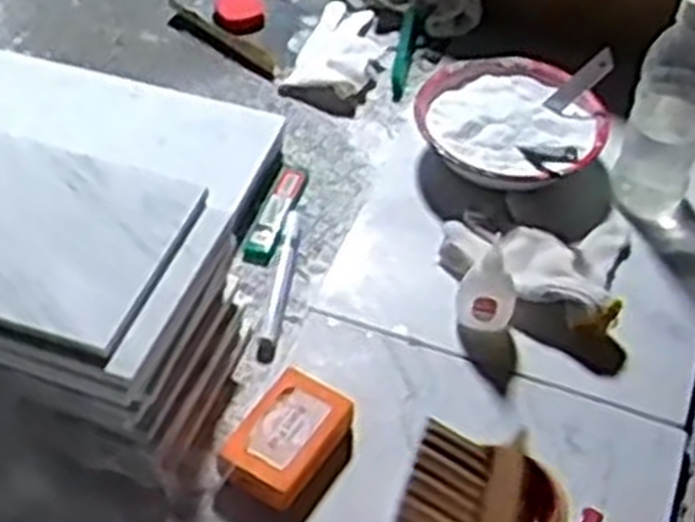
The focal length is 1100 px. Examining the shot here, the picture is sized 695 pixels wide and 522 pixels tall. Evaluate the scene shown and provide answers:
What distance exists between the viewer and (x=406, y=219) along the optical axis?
955mm

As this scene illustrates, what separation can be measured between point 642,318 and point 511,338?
0.108 metres

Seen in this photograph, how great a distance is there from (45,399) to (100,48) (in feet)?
1.628

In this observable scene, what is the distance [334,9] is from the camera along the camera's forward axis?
115.0cm

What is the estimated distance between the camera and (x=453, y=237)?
2.993 feet

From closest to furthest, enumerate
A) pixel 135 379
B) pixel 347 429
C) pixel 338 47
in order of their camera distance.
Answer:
pixel 135 379 < pixel 347 429 < pixel 338 47

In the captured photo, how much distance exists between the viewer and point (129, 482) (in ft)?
2.383

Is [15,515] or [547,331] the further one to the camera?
[547,331]

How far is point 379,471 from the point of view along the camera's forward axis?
780mm

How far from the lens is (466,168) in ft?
3.080

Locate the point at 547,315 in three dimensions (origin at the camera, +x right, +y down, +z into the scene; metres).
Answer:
(0.158, 0.043, 0.868)

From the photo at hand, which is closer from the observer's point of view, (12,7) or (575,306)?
(575,306)

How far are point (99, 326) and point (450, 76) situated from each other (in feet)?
1.526

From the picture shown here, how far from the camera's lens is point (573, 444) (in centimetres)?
80.3

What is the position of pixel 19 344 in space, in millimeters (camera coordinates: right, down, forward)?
(-203, 52, 681)

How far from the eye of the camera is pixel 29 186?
0.741 metres

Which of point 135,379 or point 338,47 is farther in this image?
point 338,47

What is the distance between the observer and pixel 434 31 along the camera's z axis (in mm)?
1118

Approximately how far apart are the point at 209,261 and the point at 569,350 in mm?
305

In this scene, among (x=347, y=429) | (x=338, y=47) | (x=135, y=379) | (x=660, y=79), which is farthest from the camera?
(x=338, y=47)

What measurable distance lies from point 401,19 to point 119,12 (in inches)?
11.54

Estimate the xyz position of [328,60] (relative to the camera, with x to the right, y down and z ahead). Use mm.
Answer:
(-18, -197, 1084)

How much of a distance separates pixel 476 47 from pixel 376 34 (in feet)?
0.349
